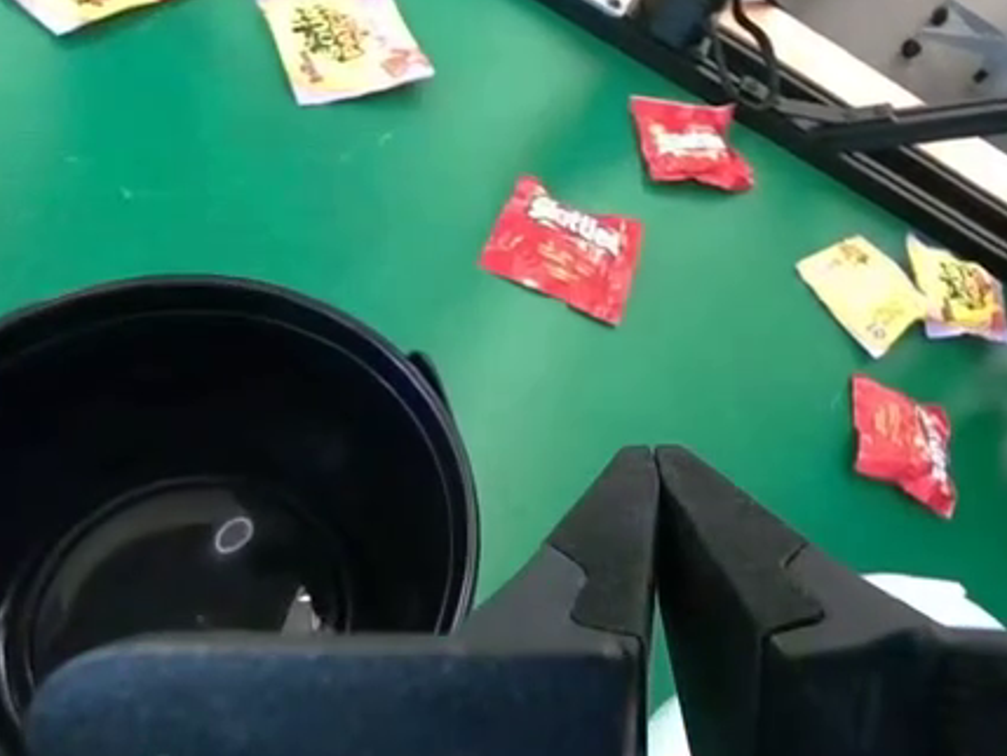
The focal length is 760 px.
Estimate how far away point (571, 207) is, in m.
0.436
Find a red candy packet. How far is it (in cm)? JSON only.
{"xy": [562, 250], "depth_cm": 42.1}
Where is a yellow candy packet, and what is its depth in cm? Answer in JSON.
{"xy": [853, 275], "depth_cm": 51.0}
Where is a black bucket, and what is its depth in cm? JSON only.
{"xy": [170, 461], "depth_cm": 27.5}
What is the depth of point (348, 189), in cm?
39.3
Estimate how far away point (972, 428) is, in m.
0.493
